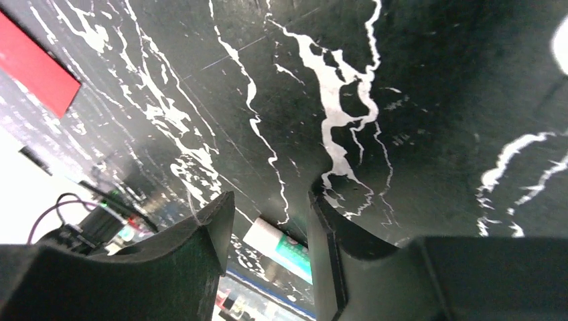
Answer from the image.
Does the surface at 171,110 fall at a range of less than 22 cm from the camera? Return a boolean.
true
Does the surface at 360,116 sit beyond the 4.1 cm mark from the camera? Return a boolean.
true
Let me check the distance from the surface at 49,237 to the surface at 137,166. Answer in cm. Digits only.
33.0
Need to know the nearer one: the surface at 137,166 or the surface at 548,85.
surface at 548,85
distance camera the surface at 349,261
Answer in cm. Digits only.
6.4
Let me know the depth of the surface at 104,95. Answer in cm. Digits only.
19.1
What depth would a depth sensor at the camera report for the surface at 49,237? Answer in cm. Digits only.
46.8
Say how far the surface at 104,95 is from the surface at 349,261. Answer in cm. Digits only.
19.6
